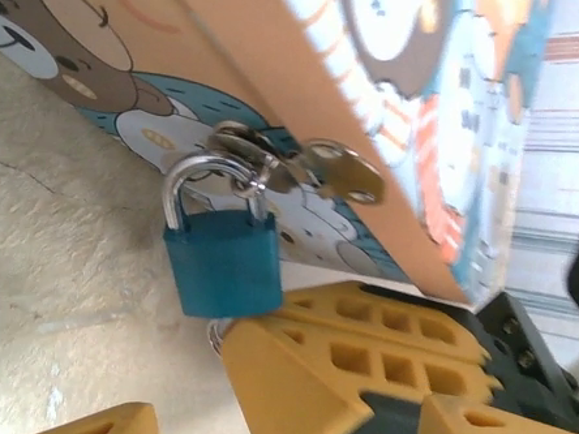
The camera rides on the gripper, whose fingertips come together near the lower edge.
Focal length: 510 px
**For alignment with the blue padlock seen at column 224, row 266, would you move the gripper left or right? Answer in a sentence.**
Horizontally, the blue padlock seen at column 224, row 266 is offset from the gripper to the left.

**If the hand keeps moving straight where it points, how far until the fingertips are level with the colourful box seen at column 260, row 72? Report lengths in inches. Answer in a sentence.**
The gripper's remaining advance to be level with the colourful box seen at column 260, row 72 is 0.2 in.

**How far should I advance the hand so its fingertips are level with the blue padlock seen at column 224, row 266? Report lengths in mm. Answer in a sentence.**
The gripper's remaining advance to be level with the blue padlock seen at column 224, row 266 is 29 mm.

